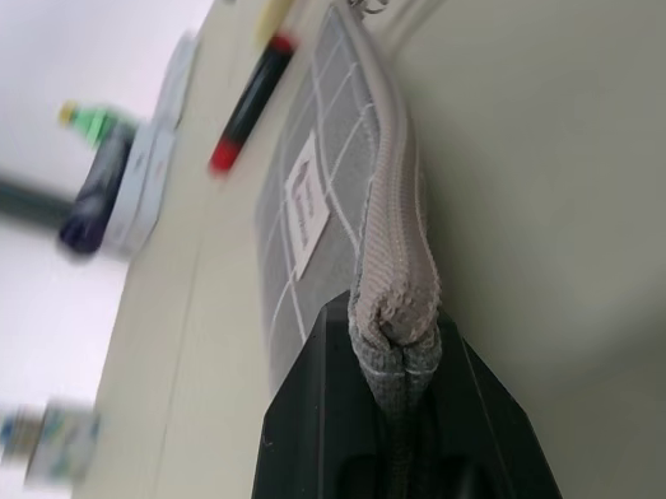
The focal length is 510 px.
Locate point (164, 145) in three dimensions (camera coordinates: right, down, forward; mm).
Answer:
(-231, -142, 686)

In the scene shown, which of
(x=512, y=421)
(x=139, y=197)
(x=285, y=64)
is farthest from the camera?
(x=139, y=197)

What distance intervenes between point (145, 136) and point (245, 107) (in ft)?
1.143

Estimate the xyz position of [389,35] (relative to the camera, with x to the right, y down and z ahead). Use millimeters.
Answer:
(24, -95, 223)

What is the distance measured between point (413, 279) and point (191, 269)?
38.5 centimetres

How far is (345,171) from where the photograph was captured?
153 mm

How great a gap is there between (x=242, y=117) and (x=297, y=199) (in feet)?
0.716

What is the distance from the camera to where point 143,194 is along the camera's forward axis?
0.629 metres

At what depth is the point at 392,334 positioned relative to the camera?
0.214ft

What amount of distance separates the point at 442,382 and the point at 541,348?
0.053m

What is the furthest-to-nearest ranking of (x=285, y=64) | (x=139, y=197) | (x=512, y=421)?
(x=139, y=197), (x=285, y=64), (x=512, y=421)

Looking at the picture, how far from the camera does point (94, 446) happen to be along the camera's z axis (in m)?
0.544

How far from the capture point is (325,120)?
18.4 cm

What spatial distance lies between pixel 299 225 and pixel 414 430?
0.117 meters

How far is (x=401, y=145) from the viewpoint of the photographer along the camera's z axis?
0.318 feet

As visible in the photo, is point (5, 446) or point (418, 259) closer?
point (418, 259)

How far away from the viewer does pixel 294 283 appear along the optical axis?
0.550 feet

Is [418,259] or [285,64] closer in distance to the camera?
[418,259]

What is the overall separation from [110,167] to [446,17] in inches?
21.41

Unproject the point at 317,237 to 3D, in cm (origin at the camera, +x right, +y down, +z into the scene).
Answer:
(-0.5, -0.4, 15.8)

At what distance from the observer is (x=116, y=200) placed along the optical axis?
0.599 m

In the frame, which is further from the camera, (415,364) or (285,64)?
(285,64)

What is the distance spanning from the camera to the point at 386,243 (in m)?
0.072
